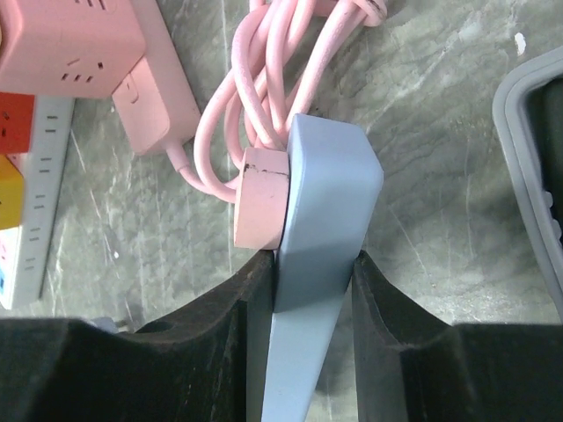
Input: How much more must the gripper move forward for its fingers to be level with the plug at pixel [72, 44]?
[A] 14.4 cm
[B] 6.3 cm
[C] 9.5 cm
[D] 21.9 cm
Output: [C]
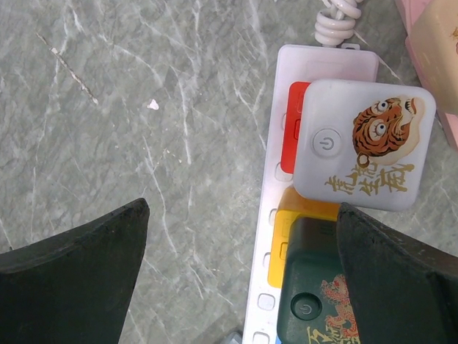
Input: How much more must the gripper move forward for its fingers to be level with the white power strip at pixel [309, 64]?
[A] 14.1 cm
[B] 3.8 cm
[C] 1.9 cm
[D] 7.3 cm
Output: [A]
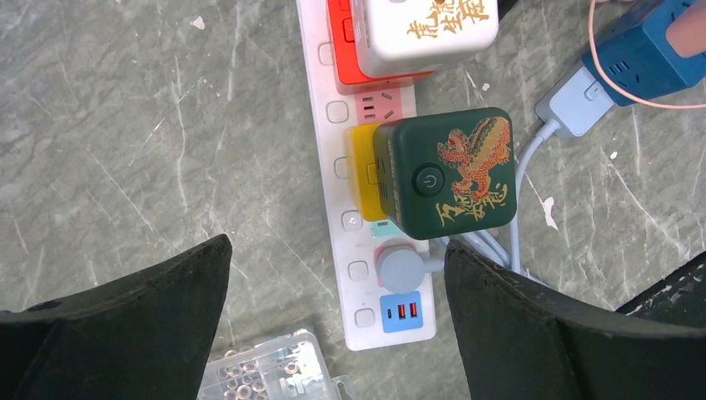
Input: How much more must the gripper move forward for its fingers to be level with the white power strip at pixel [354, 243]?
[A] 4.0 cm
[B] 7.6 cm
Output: [B]
